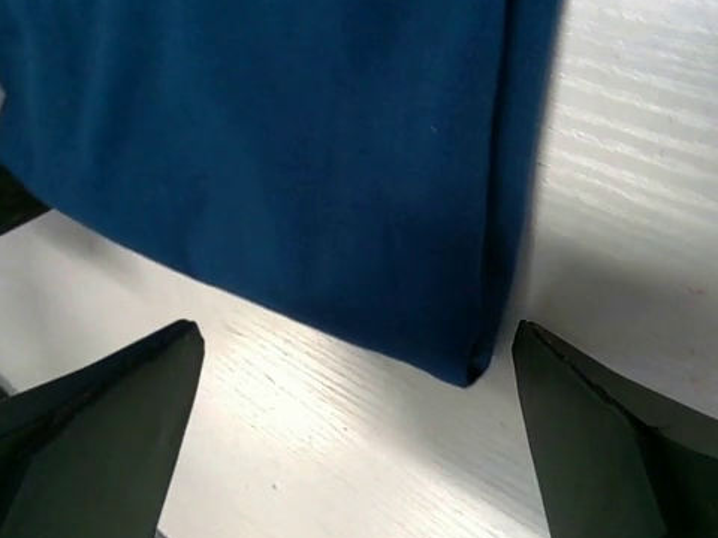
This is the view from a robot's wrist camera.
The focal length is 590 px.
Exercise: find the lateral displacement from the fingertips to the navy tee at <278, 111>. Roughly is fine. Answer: 23 millimetres to the left
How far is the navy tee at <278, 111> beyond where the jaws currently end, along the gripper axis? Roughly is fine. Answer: 54 millimetres
